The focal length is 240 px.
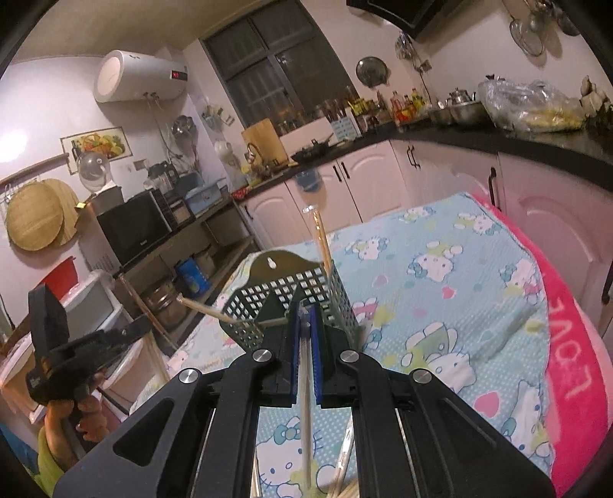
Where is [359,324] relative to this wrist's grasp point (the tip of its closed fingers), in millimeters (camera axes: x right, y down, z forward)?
(85, 77, 219)

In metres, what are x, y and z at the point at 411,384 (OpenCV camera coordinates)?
(0.034, 0.042, 0.061)

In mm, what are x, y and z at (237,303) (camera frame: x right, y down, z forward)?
(-108, 84, 360)

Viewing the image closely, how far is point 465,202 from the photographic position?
1.649 ft

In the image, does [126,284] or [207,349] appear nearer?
[207,349]

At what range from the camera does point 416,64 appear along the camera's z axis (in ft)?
4.11

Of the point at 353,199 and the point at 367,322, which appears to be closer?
the point at 367,322

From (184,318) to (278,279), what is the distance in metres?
0.90

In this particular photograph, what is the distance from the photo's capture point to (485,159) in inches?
16.52

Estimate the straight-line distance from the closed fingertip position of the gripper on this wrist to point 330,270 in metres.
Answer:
0.17

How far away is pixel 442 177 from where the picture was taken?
0.80m

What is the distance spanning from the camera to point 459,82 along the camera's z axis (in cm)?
89.9

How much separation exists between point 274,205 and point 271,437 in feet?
5.43

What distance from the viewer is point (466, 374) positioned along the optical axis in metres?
0.19

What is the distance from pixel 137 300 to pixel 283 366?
3.251 ft

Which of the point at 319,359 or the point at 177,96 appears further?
the point at 177,96

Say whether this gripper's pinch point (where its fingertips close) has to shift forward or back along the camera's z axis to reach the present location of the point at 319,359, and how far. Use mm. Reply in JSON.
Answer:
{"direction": "back", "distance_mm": 51}

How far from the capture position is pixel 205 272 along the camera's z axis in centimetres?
132.1

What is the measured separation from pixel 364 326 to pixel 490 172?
19.13 inches

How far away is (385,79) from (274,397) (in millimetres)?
2319

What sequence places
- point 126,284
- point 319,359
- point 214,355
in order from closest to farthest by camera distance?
point 319,359 < point 214,355 < point 126,284

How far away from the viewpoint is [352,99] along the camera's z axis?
1793 mm

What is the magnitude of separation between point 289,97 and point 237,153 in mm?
769

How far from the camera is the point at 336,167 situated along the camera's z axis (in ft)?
5.16

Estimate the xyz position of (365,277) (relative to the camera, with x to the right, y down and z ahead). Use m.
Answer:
(0.120, 0.050, 0.451)

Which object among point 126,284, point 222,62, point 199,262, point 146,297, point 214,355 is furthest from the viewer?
point 222,62

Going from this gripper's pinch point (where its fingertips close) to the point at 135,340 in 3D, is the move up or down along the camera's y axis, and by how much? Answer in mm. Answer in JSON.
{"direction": "down", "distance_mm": 63}
